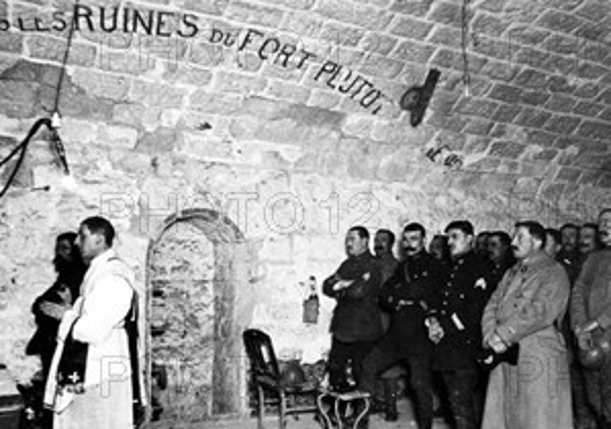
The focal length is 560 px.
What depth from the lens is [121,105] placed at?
5.70 meters

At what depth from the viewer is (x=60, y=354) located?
3.41 meters

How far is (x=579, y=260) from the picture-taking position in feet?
20.4

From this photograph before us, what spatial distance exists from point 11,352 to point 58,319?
2.39 feet

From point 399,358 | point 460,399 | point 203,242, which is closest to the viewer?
point 460,399

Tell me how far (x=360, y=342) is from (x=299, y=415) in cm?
118

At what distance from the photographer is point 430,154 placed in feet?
23.7

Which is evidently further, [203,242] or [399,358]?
[203,242]

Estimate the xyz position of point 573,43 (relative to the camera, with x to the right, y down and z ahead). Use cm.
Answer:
(290, -180, 645)

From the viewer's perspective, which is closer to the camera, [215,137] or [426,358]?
[426,358]

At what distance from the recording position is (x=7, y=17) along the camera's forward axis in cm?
480

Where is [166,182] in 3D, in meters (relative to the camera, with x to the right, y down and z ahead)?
(-1.48, -0.30, 6.07)

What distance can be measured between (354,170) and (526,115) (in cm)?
228

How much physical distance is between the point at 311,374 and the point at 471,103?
368 centimetres

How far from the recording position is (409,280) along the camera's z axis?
5416 mm

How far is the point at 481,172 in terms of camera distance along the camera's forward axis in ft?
25.2

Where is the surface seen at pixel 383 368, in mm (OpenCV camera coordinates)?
(818, 1643, 5779)

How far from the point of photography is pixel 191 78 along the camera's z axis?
18.6 ft

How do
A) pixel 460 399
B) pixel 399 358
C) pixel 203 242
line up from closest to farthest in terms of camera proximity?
pixel 460 399, pixel 399 358, pixel 203 242

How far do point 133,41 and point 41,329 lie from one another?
2814mm

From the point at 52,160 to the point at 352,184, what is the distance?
11.0 ft

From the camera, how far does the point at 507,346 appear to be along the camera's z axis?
3.99 m

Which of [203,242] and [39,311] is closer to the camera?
[39,311]
